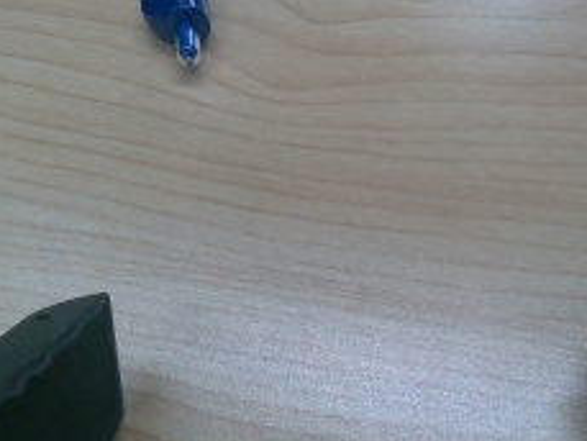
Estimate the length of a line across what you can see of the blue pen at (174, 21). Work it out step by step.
True size: about 1.5 cm
Edges: (147, 21), (208, 21)
Size in the image = 208 - 147 = 61 px
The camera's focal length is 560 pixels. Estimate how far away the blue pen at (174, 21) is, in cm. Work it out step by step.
Distance = focal length * true size / size in the image = 560 * 1.5 / 61 = 13.8 cm
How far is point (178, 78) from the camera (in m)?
0.135
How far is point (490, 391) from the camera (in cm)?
10.0
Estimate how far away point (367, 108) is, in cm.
13.0
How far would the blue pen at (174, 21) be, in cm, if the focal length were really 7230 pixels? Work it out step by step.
Distance = focal length * true size / size in the image = 7230 * 1.5 / 61 = 177.8 cm
